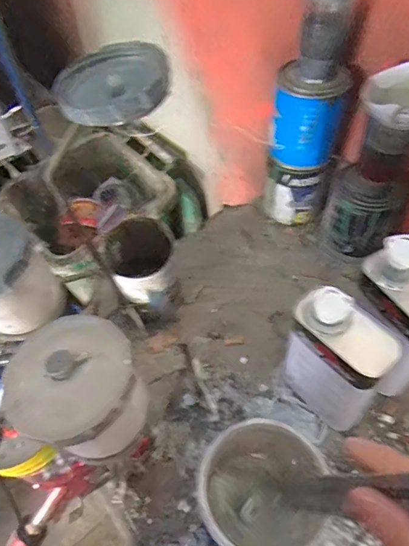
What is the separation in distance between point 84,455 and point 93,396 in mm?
90

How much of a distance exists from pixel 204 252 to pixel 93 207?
0.627 metres

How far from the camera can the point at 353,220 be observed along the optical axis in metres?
0.668

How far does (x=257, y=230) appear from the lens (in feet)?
2.559

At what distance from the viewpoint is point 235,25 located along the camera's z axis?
809 mm

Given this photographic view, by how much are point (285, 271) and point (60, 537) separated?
3.430ft

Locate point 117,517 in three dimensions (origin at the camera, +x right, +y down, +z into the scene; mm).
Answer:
(-109, 306, 531)

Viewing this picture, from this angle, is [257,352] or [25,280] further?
[257,352]

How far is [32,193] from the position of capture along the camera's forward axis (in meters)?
1.239

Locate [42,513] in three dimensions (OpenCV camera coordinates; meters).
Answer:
(-0.187, 0.278, 0.489)

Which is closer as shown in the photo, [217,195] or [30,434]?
[30,434]

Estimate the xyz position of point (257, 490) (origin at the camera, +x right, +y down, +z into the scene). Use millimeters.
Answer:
(49, 198, 387)

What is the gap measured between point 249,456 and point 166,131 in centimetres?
90.8

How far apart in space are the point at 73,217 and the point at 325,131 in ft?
2.757

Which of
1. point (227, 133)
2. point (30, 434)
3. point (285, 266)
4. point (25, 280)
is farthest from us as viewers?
point (227, 133)

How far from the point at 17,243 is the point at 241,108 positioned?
2.244 ft

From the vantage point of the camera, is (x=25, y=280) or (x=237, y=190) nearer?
(x=25, y=280)

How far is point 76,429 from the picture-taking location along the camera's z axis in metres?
0.305

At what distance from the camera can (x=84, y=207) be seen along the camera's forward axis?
1.269m

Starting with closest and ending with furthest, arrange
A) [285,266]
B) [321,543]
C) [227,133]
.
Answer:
1. [321,543]
2. [285,266]
3. [227,133]

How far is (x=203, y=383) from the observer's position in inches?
24.49

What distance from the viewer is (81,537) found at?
1.242 meters

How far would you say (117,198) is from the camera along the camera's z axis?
4.375 ft
